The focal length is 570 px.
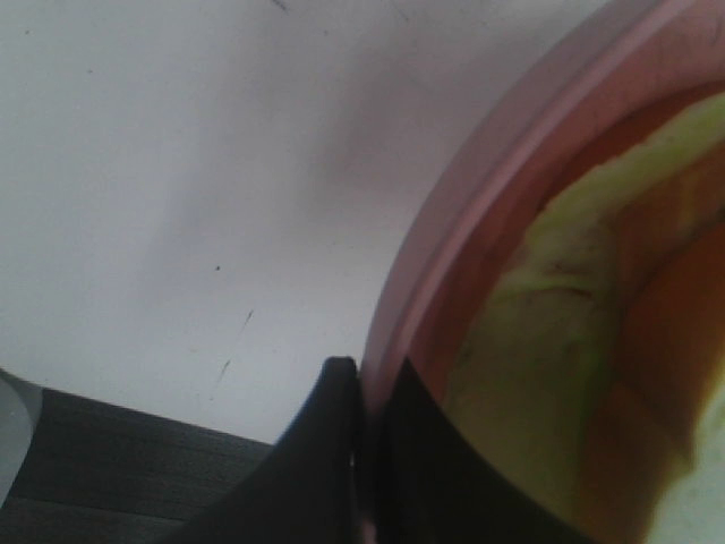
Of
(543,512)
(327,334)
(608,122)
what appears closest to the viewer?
(543,512)

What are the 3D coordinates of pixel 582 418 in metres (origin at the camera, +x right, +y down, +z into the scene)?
(0.050, 0.038, 0.129)

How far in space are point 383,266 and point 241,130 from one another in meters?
0.08

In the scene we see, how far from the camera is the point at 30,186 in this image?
186mm

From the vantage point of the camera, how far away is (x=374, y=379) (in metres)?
0.10

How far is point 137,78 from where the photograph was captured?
0.604 ft

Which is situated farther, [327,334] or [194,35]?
[327,334]

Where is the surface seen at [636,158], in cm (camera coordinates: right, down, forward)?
(5.3, -1.8, 11.1)

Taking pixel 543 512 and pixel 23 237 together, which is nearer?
pixel 543 512

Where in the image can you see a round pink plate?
(476,217)

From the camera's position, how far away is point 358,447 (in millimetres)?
102

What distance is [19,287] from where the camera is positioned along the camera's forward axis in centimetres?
19.6

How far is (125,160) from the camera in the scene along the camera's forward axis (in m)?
0.19

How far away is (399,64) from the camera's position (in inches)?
8.19

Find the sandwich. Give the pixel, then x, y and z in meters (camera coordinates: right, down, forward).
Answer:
(566, 341), at (0.045, 0.020, 0.126)

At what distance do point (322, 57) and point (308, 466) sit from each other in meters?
0.16

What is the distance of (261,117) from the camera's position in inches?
7.86

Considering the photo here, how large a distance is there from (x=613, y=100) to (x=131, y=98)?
14.6 centimetres

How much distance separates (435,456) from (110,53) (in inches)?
6.37
